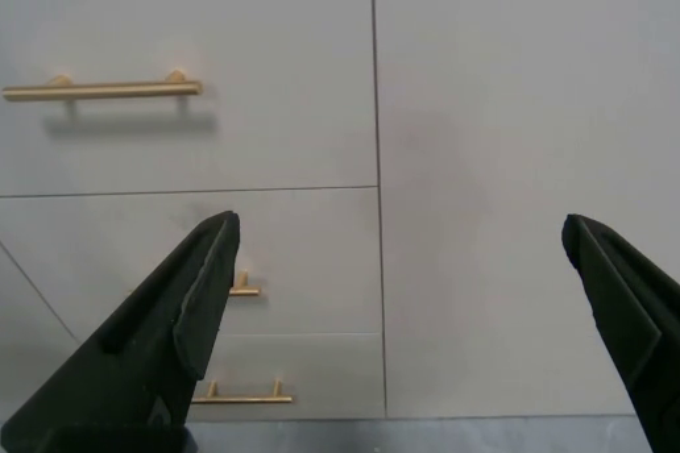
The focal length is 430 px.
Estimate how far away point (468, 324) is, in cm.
58.9
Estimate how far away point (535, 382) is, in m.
0.696
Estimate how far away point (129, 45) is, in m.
0.322
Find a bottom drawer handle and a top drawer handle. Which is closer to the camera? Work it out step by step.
Bottom drawer handle: pixel (244, 399), depth ~ 66.3 cm
Top drawer handle: pixel (59, 90), depth ~ 32.6 cm
Compare the depths: 32.6 < 66.3
Answer: top drawer handle
